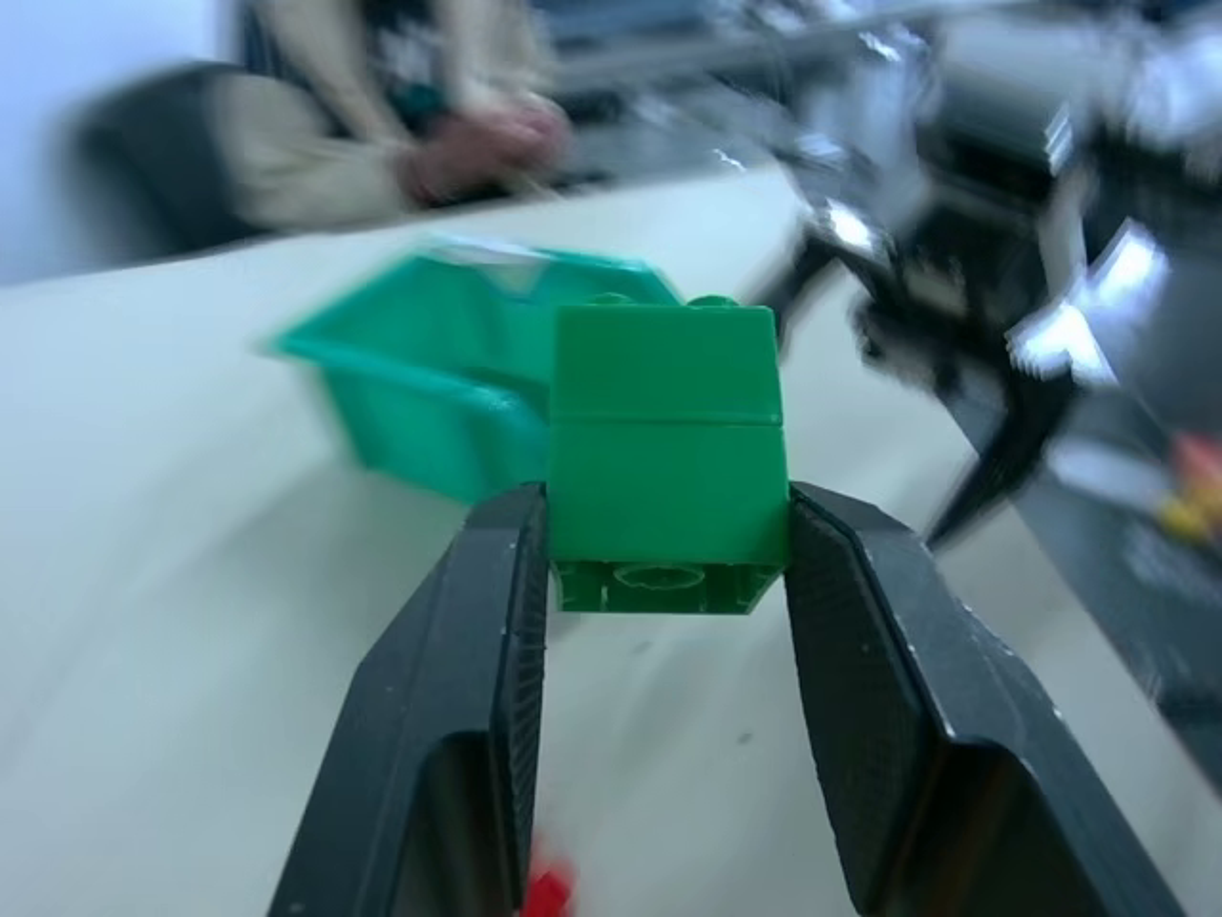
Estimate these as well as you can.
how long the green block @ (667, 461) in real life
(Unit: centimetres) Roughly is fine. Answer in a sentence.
The maximum extent of the green block @ (667, 461) is roughly 5 centimetres.
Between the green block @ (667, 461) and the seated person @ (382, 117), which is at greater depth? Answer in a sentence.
Looking at the green block @ (667, 461) and the seated person @ (382, 117), the one further back is the seated person.
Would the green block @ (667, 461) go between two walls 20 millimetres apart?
no
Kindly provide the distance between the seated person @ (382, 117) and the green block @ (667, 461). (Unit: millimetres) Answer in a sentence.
The estimated distance from the green block @ (667, 461) to the seated person @ (382, 117) is 879 millimetres.
